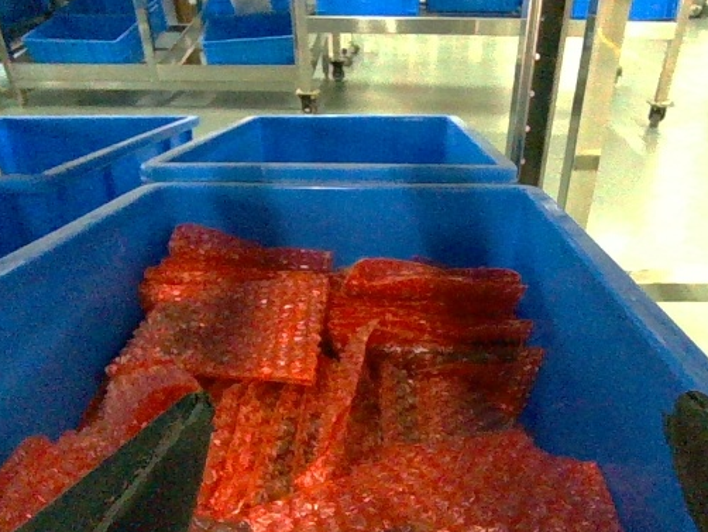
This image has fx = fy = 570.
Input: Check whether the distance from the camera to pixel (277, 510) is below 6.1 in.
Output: No.
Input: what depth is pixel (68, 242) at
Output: 371 mm.
